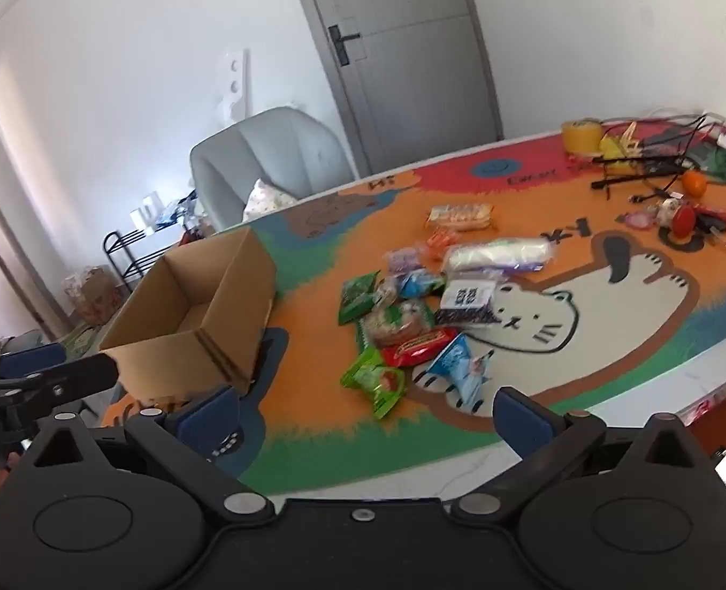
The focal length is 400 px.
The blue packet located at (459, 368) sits 12.3 inches from the camera.
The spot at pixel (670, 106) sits 27.6 inches from the camera.
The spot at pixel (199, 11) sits 62.2 inches from the camera.
